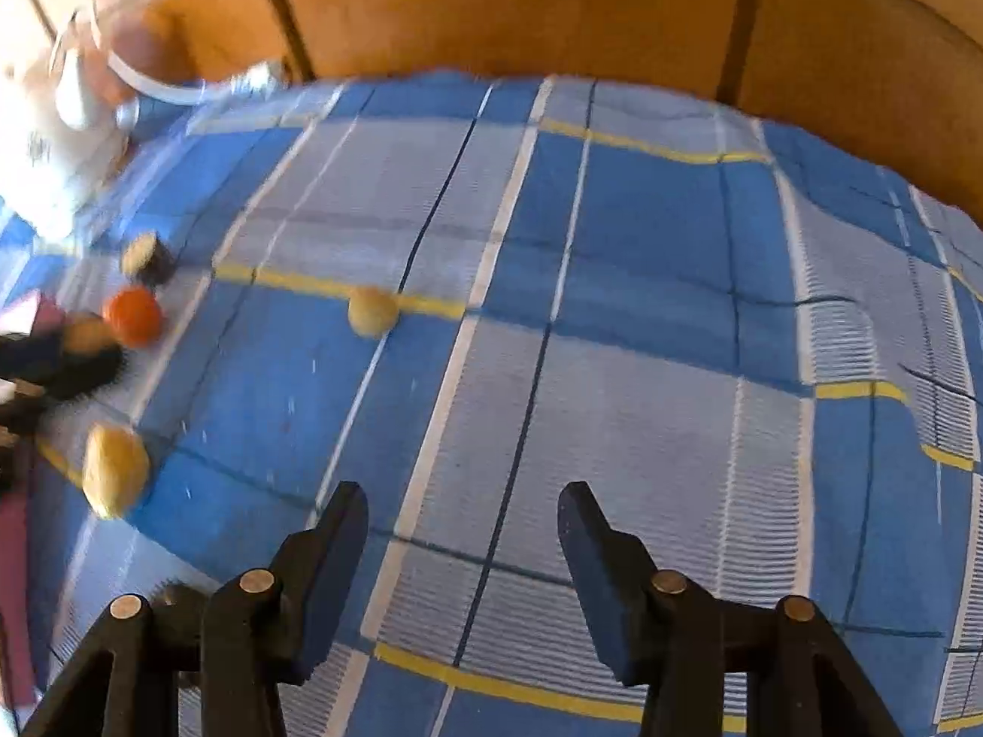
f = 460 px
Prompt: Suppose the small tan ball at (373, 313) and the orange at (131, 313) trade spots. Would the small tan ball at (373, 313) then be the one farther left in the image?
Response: Yes.

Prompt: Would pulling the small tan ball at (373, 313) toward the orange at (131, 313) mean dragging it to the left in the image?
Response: Yes.

